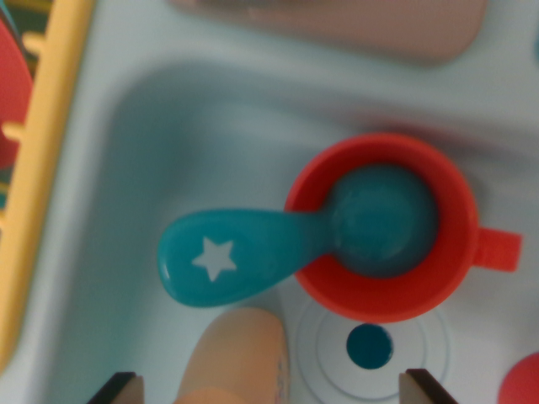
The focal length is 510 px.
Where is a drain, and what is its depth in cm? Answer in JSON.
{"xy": [370, 346], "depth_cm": 20.3}
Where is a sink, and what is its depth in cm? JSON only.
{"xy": [126, 168], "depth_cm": 16.3}
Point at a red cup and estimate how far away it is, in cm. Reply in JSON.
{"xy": [456, 227], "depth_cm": 16.4}
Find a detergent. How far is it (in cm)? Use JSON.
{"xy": [237, 358], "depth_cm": 15.1}
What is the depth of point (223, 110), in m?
0.19
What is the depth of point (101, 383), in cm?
18.7
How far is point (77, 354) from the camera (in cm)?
16.4
